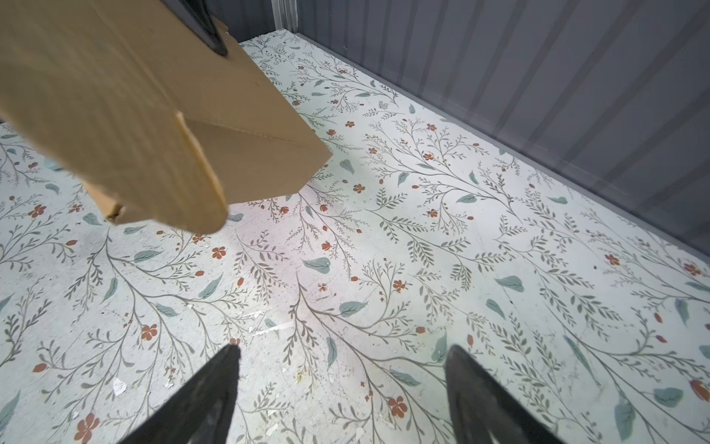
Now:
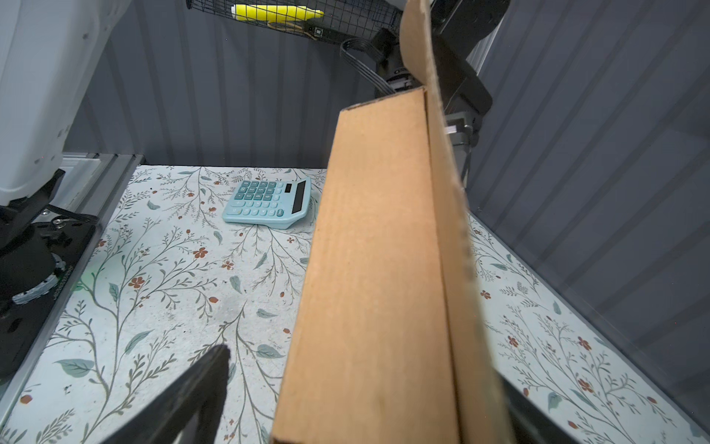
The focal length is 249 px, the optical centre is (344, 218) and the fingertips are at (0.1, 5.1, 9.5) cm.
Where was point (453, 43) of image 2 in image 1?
out of view
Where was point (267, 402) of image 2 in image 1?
[156, 287]
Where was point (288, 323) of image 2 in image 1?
[159, 226]
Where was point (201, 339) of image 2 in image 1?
[72, 277]
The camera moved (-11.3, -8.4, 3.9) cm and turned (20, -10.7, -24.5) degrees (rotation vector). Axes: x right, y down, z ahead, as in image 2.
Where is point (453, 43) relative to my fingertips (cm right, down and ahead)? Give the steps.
In image 1: out of view, so can't triangulate
Depth ≈ 19.4 cm
Right of the camera ≈ 8.6 cm
Down from the camera ≈ -12.7 cm
Offset = (right, down, depth) - fingertips = (8.6, -12.7, 19.4) - (0.1, 5.1, 9.5) = (8.5, -17.8, 9.9) cm
Would closing now pinch that exact spot? no
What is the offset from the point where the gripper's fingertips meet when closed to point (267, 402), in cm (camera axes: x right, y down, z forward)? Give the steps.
In image 1: (156, 287)
Lens distortion: small, but non-square pixels can throw off triangulation
Depth ≈ 24.7 cm
Right of the camera ≈ -7.6 cm
Down from the camera ≈ 17.0 cm
Offset = (right, down, depth) - fingertips = (-7.6, 17.0, 24.7) - (0.1, 5.1, 9.5) = (-7.7, 11.9, 15.2) cm
Would closing now pinch that exact spot? no
